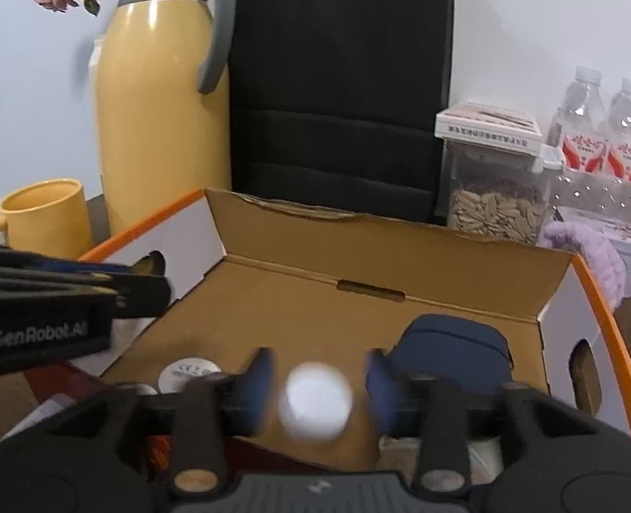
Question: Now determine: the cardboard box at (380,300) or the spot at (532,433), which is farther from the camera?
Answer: cardboard box at (380,300)

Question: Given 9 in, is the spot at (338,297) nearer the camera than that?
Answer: No.

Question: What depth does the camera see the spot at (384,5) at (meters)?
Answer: 0.363

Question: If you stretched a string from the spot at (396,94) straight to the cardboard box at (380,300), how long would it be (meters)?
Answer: 0.208

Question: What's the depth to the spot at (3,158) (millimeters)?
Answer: 901

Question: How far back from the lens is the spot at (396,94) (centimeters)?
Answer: 39.6

